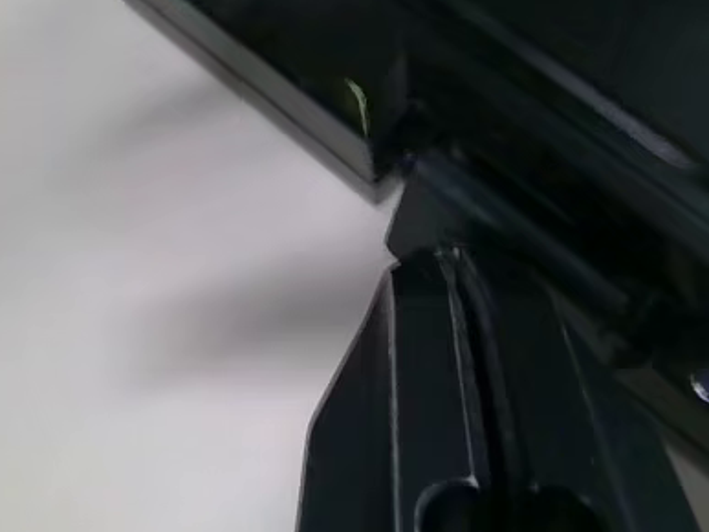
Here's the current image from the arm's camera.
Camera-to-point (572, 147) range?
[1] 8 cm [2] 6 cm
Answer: 1
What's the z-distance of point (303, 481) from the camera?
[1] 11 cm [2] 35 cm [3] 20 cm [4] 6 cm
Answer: 4
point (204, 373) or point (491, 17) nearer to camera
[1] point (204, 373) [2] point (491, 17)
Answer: 2
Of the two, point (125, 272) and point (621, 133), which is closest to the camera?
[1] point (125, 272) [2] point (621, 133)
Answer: 2
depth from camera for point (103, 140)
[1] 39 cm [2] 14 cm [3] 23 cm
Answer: 2
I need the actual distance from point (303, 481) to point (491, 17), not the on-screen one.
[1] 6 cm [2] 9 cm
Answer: 1
